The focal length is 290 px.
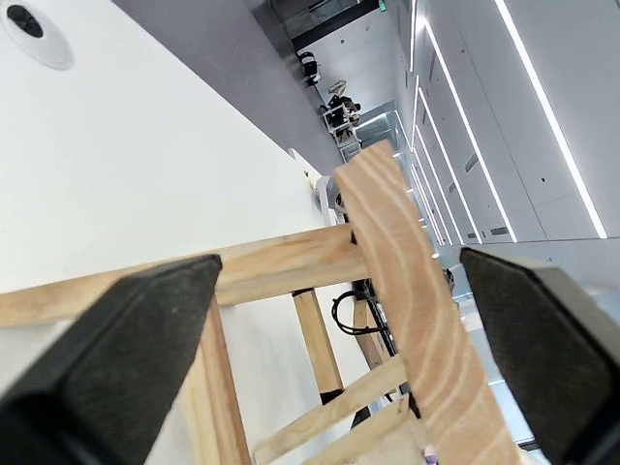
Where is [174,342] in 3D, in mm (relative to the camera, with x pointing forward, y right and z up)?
(73, -38, -24)

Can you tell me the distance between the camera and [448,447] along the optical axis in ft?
0.314

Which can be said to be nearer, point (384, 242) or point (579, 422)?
point (579, 422)

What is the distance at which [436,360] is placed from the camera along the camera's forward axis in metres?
0.100

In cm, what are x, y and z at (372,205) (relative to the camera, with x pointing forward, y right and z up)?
(11.5, 1.8, 1.7)

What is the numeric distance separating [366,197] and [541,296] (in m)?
0.068

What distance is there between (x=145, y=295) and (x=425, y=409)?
0.092 metres

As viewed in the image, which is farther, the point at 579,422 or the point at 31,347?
the point at 31,347

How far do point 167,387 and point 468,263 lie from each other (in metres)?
0.098

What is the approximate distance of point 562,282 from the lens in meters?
0.065

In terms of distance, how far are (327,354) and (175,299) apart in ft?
1.027

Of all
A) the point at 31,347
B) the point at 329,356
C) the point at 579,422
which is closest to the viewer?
the point at 579,422

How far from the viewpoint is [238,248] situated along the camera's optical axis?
0.133 m

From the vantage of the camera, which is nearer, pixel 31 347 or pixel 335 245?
pixel 335 245

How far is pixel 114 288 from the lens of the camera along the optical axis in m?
0.063

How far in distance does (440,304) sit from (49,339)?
259 mm

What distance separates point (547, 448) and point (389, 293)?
5.7 cm

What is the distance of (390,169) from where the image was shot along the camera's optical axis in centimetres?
11.7

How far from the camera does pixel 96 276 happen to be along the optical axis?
0.141m

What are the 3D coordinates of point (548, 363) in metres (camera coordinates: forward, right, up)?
(0.062, 0.047, -0.024)

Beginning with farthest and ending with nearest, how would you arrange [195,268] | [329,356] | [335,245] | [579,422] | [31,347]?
[329,356] → [31,347] → [335,245] → [195,268] → [579,422]

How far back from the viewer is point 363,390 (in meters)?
0.319

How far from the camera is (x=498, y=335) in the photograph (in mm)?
86
